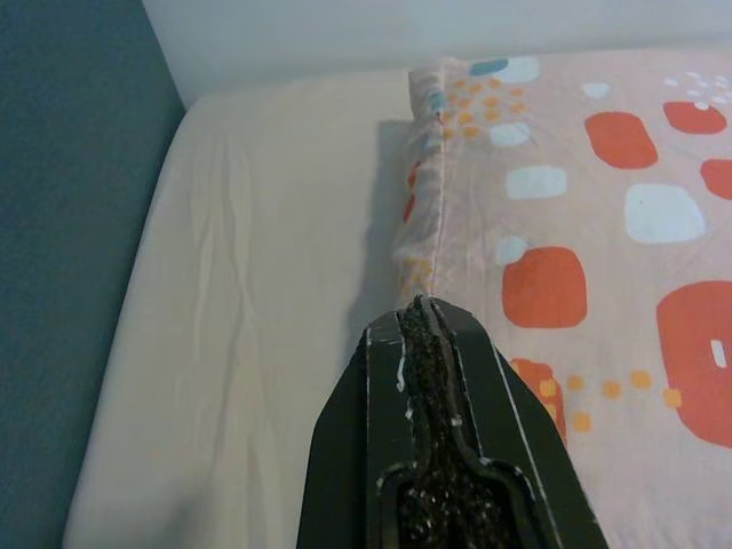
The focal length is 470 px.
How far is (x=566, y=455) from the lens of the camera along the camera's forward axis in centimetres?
6.3

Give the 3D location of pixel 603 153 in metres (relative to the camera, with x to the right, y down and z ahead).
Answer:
(0.121, -0.067, 0.252)

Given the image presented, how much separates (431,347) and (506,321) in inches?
5.27

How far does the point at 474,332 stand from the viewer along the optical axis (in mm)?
81

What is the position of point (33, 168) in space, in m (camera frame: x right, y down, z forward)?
(-0.235, -0.073, 0.305)

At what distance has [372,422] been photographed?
0.07 meters

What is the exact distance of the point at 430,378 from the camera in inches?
2.83

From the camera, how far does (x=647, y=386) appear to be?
18.0 cm

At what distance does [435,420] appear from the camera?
66 mm

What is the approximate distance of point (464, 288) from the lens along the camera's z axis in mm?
218

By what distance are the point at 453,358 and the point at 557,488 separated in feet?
0.08

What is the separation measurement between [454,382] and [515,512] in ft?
0.06

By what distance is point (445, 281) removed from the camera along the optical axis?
0.22 meters

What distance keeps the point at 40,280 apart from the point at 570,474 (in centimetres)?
34.1

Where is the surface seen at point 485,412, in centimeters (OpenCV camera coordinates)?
(1.5, 1.9, 6.6)

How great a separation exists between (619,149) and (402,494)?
25.0 centimetres

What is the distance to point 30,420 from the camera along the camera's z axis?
0.27m
